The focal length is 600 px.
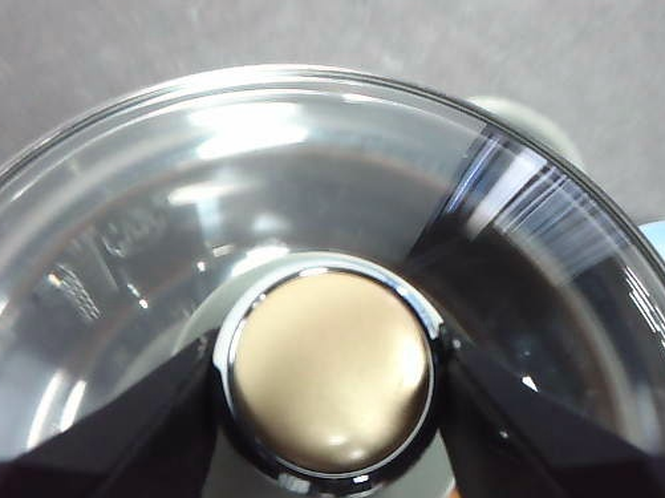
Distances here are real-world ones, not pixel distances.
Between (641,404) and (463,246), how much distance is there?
0.242 feet

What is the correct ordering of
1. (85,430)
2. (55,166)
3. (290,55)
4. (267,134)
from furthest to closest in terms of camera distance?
(290,55), (267,134), (55,166), (85,430)

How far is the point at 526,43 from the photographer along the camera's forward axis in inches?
17.10

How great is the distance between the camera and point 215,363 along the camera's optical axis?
11.5 centimetres

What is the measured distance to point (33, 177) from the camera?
0.618 ft

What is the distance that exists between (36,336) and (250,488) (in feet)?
0.37

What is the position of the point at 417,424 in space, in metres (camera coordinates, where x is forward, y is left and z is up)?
(0.107, -0.015, -0.031)

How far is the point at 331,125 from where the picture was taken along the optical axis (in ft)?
0.70

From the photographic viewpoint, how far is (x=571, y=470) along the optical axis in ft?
0.24

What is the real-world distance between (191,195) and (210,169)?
1.2 cm

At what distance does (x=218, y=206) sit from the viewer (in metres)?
0.22

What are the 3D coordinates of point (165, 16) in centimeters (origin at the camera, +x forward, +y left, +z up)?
(40.9, 11.5, 16.0)

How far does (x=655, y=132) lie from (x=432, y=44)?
0.537ft

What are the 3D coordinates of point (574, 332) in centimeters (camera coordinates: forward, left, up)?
(20.1, -7.9, -2.7)

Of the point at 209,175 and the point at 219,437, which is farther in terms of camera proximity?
the point at 209,175

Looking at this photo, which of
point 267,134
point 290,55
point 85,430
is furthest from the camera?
point 290,55

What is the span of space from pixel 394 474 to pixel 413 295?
0.03 m

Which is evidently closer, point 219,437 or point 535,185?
point 219,437

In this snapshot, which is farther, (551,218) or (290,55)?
(290,55)

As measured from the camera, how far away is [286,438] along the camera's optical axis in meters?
0.10

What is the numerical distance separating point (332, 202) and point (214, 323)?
0.289ft

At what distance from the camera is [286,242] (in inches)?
8.91

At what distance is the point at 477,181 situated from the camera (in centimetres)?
21.2
